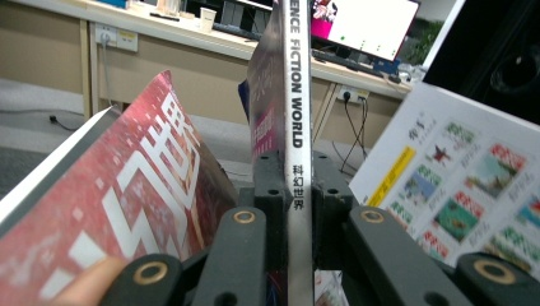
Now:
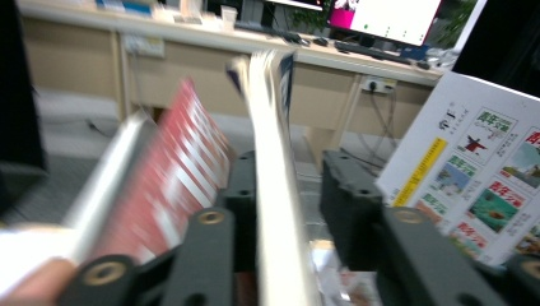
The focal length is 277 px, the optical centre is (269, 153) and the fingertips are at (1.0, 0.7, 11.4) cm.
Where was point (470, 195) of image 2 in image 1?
[435, 204]
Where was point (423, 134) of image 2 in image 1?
[393, 143]
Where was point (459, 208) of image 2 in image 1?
[424, 217]
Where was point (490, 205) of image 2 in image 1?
[454, 215]
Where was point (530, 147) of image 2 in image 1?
[492, 158]
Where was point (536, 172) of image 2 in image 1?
[497, 184]
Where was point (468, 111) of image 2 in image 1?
[436, 122]
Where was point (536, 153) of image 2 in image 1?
[497, 164]
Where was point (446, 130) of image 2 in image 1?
[415, 139]
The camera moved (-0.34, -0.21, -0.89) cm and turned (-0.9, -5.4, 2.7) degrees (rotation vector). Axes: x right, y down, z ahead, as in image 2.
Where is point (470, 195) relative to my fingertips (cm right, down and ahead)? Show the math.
In image 1: (435, 204)
Lens distortion: small
With the camera's turn undone = (435, 204) rotated by (0.9, 5.4, -2.7) degrees = (475, 194)
Parallax in x = 475 − 470 = 5 px, too small to triangulate
Estimated depth ≈ 19.3 cm
Right of the camera ≈ 14.2 cm
Down from the camera ≈ 3.0 cm
From the fingertips = (right, down, depth) − fingertips = (14.2, 3.0, 19.3) − (1.0, 0.7, 11.4) = (13.2, 2.3, 7.9) cm
If I closed now, would that point be between the fingertips? no
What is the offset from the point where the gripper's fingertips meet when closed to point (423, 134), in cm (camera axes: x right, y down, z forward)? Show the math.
In image 1: (393, 143)
Lens distortion: small
With the camera's turn undone = (393, 143) rotated by (0.9, 5.4, -2.7) degrees = (425, 131)
Parallax in y = 131 − 134 = -3 px, too small to triangulate
Estimated depth ≈ 22.9 cm
Right of the camera = (x − centre x) × depth / focal length = (423 − 269) × 22.9 / 277 = 12.7 cm
Down from the camera = (y − centre y) × depth / focal length = (134 − 153) × 22.9 / 277 = -1.6 cm
From the fingertips = (right, down, depth) − fingertips = (12.7, -1.6, 22.9) − (1.0, 0.7, 11.4) = (11.7, -2.3, 11.5) cm
If I closed now, would that point be between the fingertips? no
